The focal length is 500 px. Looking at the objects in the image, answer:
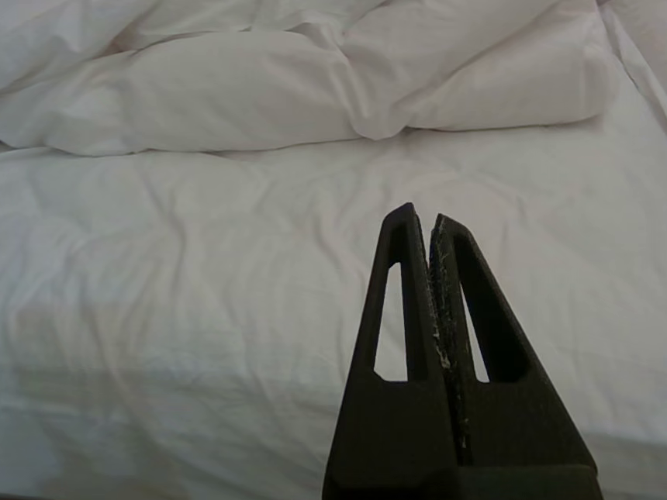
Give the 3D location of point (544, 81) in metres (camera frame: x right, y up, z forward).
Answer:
(0.255, 0.204, 0.582)

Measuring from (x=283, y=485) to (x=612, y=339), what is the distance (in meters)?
0.313

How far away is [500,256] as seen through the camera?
466 mm

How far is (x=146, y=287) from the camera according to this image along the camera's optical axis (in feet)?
1.560

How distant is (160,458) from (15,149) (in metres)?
0.434

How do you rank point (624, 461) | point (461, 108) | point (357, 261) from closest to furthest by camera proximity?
point (624, 461) < point (357, 261) < point (461, 108)

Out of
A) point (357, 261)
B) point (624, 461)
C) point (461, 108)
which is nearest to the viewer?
point (624, 461)

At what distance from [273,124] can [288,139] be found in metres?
0.026

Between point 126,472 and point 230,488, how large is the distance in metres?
0.109

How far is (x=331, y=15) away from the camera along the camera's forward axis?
61.5 centimetres

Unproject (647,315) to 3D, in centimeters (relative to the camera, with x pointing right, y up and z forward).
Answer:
(27.0, -5.6, 40.2)

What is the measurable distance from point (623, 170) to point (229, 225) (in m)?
0.443

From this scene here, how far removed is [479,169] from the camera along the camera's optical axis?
57.3 centimetres

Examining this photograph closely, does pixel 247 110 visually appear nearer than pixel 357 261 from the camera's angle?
No

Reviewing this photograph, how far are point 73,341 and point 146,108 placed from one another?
29.6cm

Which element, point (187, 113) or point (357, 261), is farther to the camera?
point (187, 113)

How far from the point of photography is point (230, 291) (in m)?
0.463

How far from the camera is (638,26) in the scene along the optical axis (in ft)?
2.459

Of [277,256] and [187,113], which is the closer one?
[277,256]

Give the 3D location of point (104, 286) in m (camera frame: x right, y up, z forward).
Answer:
(-0.206, -0.033, 0.484)

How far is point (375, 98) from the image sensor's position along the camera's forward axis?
22.68 inches

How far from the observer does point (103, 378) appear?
1.482 ft

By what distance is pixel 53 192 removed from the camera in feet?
1.961
